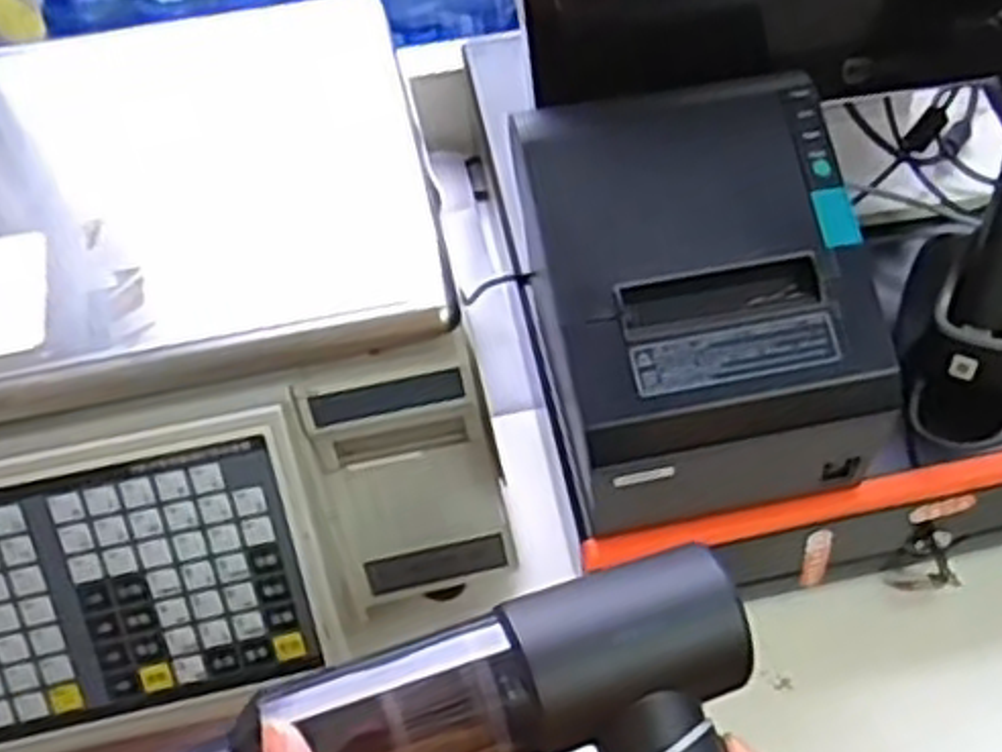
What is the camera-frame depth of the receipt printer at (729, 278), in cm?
57.4
